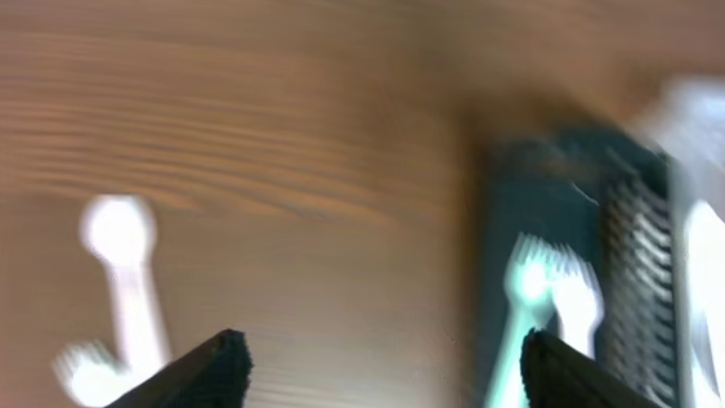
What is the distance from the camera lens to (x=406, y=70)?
364 millimetres

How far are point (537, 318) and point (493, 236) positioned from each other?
0.07 m

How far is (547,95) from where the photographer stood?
14.21 inches

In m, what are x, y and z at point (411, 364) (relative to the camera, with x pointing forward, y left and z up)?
(0.326, -0.039, -0.126)

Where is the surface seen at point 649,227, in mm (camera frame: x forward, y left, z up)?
(292, -209, -17)

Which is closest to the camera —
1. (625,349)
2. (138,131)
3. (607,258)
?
(625,349)

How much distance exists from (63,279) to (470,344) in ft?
1.06

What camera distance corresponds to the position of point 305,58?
1.197ft

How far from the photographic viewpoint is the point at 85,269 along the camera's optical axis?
336 mm

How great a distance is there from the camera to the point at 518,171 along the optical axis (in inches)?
13.17

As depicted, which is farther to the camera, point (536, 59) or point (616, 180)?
point (536, 59)

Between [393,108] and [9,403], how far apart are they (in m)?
0.37

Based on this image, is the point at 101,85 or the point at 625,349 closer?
the point at 625,349

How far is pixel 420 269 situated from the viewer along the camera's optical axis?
33.7 centimetres

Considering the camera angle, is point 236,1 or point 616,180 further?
point 236,1

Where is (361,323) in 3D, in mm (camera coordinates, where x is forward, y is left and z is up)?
(330, 0, -95)

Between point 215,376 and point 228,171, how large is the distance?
0.28 metres

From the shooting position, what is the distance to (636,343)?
0.29m

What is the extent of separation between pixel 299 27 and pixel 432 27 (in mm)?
117

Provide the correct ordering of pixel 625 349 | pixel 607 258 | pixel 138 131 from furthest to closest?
1. pixel 138 131
2. pixel 607 258
3. pixel 625 349

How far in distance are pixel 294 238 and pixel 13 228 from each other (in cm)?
22.2

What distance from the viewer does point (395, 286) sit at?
1.100 ft

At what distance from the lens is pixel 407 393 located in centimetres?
32.2
